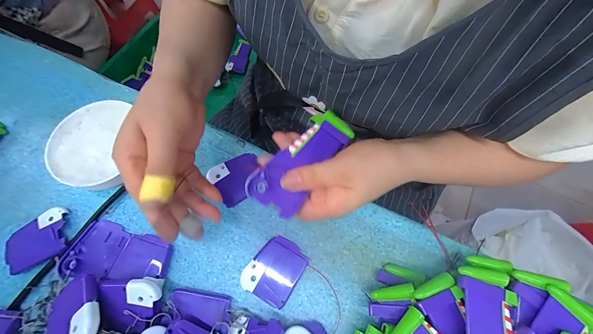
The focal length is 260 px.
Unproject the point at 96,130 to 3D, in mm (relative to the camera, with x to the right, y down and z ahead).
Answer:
(-236, -43, 302)

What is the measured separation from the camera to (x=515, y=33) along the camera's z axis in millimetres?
168

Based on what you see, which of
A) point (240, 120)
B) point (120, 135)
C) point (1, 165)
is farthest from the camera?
point (240, 120)

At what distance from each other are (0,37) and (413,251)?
2.117 ft

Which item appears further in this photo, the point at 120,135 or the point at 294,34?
the point at 294,34

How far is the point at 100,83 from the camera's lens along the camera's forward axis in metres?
0.347

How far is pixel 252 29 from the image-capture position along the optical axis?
269 millimetres

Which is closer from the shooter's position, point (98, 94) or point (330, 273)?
point (330, 273)

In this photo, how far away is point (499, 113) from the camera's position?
8.38 inches

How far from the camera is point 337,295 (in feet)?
0.844

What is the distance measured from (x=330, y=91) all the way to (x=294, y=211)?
11.8cm

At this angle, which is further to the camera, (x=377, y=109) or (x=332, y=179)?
(x=377, y=109)

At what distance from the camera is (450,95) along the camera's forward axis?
211 millimetres

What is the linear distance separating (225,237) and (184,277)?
54 millimetres

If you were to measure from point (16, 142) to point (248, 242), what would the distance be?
31.2cm

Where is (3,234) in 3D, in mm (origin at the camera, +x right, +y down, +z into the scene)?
(-312, 72, 273)

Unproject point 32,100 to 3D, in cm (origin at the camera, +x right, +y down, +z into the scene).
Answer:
(-34.1, -8.6, 33.1)

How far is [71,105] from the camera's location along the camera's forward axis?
1.101 ft

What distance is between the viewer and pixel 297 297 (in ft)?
0.842

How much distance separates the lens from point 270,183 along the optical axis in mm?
242

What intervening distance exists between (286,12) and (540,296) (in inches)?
12.38

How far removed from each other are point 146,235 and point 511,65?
0.353 meters

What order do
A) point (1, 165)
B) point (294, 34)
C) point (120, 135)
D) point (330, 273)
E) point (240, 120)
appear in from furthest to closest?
point (240, 120) → point (1, 165) → point (330, 273) → point (294, 34) → point (120, 135)
